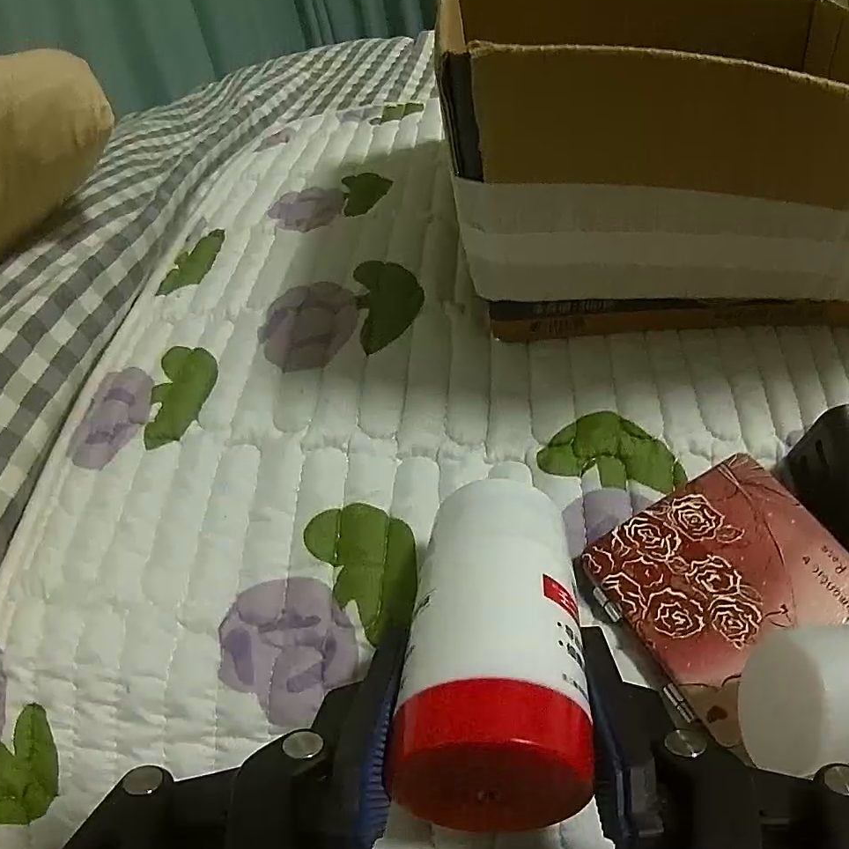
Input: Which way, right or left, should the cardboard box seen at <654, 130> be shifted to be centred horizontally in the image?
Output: Left.
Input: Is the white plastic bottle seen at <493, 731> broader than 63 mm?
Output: No.
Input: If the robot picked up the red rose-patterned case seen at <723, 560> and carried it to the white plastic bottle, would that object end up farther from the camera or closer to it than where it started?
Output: Closer.
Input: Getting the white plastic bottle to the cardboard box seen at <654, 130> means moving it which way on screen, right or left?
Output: Right.
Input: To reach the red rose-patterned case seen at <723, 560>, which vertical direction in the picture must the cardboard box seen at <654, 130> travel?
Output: Down.
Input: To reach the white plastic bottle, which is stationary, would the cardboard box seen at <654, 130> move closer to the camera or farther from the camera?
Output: Closer.
